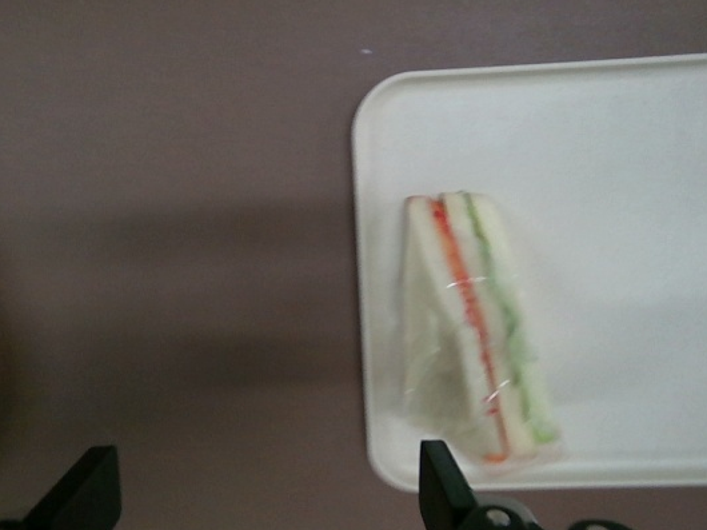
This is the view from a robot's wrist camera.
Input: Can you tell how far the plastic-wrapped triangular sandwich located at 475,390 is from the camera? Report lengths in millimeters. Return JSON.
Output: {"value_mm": 311}
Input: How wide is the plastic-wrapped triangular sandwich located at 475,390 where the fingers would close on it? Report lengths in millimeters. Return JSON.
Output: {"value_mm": 74}
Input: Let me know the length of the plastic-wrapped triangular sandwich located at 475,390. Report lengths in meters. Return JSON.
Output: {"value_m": 0.165}
